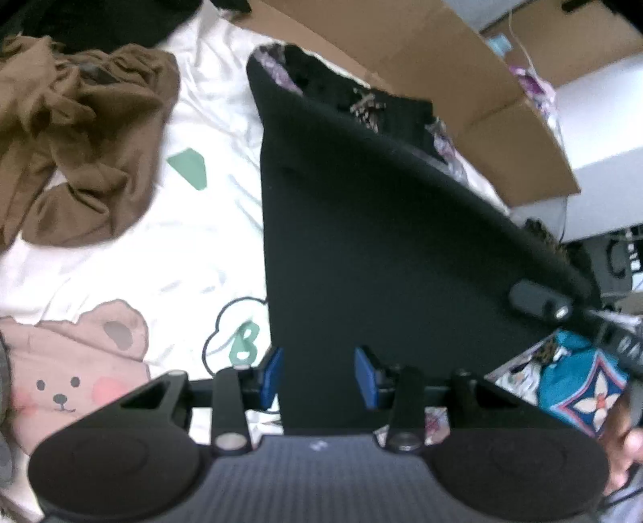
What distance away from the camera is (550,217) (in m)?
0.591

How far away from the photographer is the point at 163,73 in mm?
237

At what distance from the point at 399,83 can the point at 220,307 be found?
0.550 m

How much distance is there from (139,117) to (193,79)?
0.097m

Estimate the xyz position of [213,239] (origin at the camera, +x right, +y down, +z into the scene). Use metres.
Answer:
(-0.106, -0.044, 0.278)

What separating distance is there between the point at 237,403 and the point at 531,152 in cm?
67.2

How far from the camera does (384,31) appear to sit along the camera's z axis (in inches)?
16.16

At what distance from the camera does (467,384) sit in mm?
85

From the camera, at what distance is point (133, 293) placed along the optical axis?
0.773 feet

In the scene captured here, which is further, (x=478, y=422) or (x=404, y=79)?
(x=404, y=79)

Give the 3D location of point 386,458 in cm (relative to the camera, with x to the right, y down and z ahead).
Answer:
(1.4, 3.9, 5.7)

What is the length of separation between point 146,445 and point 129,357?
21.9cm

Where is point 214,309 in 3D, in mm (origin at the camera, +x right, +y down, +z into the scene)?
(-101, 25, 271)

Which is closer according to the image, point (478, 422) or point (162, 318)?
point (478, 422)

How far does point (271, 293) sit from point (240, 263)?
4.3 centimetres

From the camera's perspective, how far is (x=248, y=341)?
28.1cm

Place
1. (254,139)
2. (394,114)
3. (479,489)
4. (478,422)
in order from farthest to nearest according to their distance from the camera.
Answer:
(394,114)
(254,139)
(478,422)
(479,489)

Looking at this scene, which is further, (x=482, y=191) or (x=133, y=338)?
(x=482, y=191)

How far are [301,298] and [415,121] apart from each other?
36.6 centimetres

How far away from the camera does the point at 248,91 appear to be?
1.048ft

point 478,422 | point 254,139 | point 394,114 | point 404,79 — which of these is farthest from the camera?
point 404,79

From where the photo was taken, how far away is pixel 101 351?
0.214 metres

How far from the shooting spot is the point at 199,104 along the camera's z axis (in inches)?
11.26
